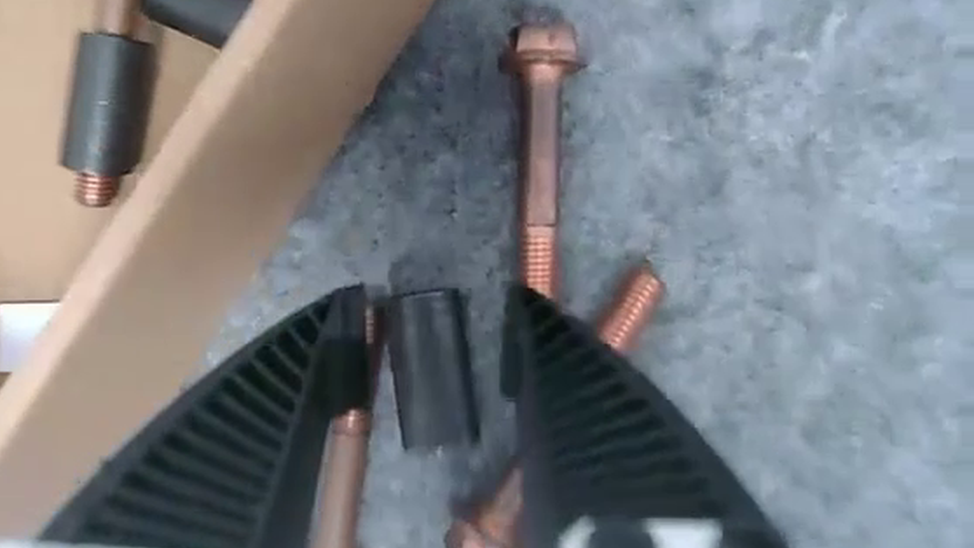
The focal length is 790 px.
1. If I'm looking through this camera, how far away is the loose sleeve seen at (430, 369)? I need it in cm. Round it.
17
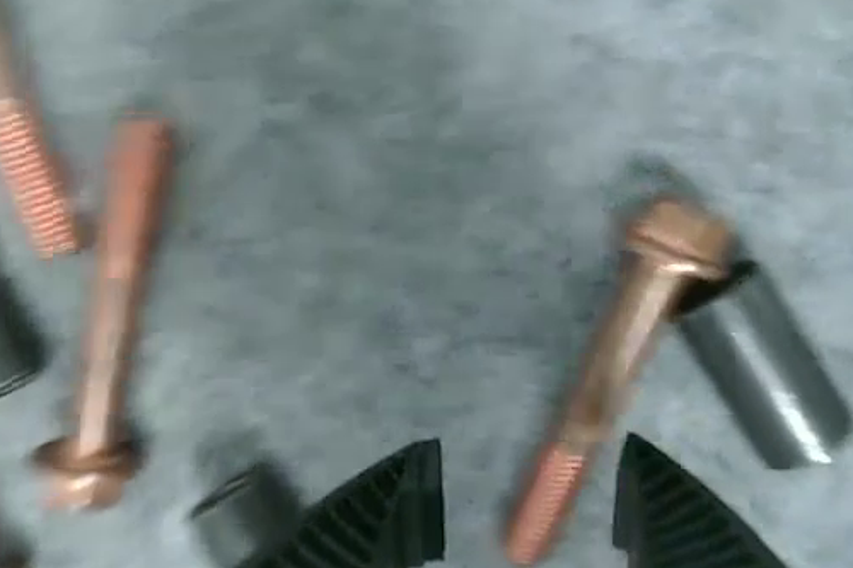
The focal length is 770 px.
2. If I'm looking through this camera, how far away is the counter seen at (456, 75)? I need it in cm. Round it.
14
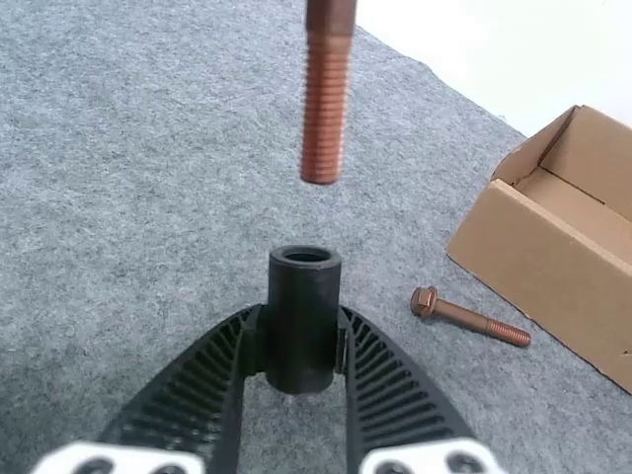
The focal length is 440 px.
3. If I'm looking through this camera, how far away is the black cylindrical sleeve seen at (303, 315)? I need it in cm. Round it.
12
